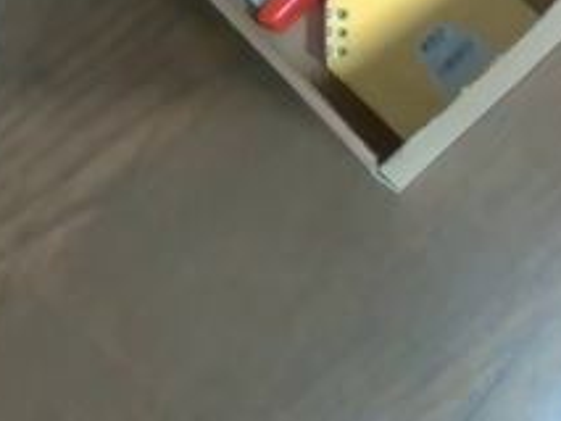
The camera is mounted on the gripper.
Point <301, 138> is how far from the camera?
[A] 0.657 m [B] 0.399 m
B
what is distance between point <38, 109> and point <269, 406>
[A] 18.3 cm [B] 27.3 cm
A
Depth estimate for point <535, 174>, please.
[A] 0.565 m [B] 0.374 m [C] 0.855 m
B
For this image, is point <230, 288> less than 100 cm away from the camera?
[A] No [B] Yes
B
